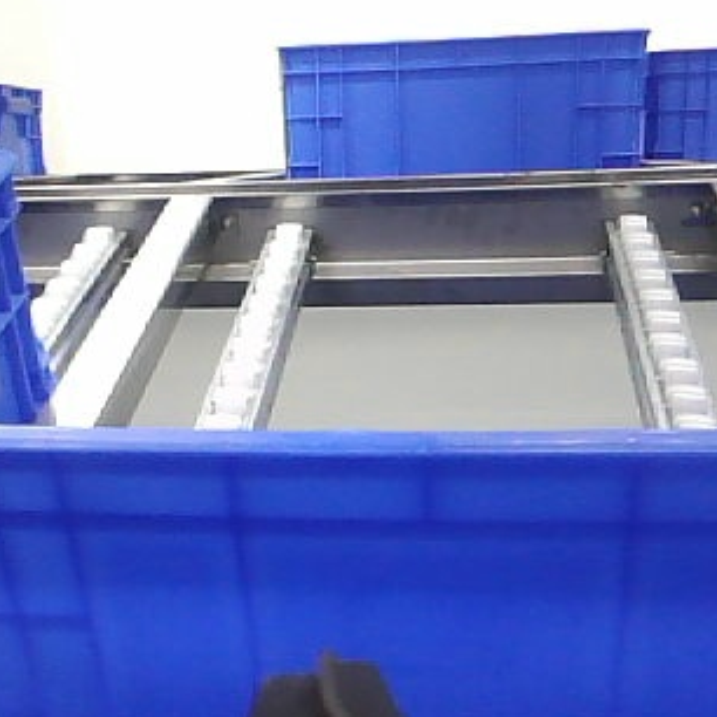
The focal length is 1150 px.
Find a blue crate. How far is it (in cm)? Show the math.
Position in the image: (526, 104)
Edges: (286, 115), (642, 97)
Apparent size = √((642 - 286)² + (115 - 97)²) = 356 px
Actual size ≈ 41.3 cm
Depth = focal length × actual size / apparent size = 1150 × 41.3 / 356 = 133.4 cm
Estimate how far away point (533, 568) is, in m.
0.412
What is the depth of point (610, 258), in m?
0.984
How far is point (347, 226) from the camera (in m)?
1.054
